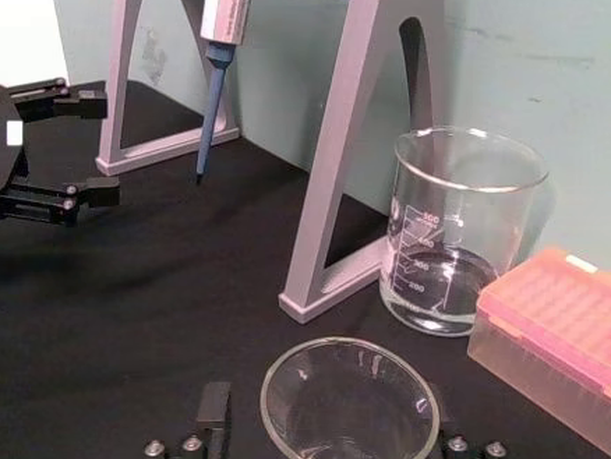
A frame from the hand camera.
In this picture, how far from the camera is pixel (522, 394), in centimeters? 34
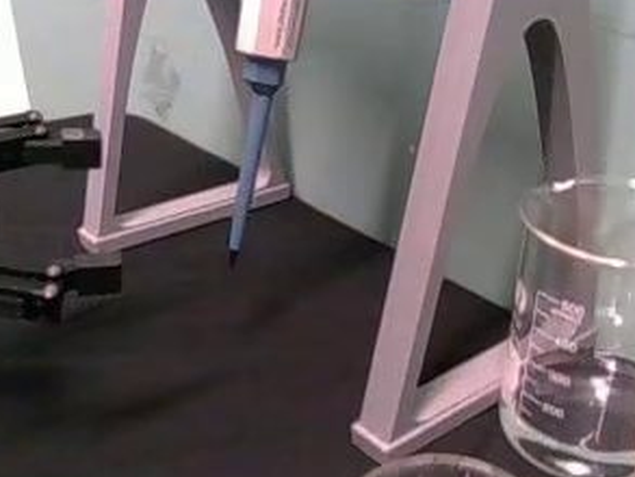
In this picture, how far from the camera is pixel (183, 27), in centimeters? 76
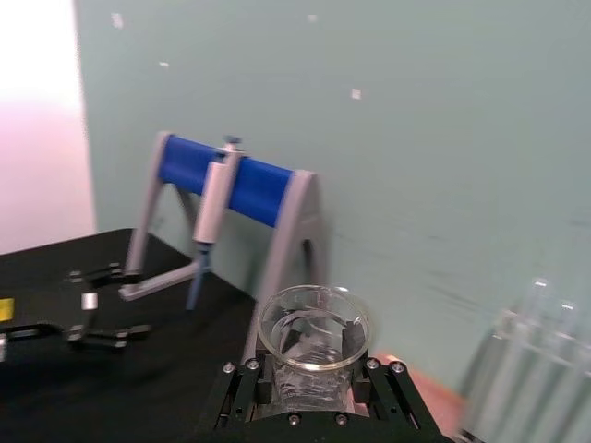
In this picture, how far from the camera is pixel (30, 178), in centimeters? 92
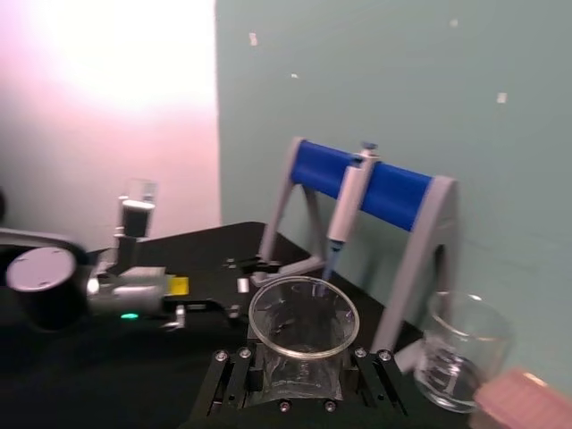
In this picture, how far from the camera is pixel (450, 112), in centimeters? 46
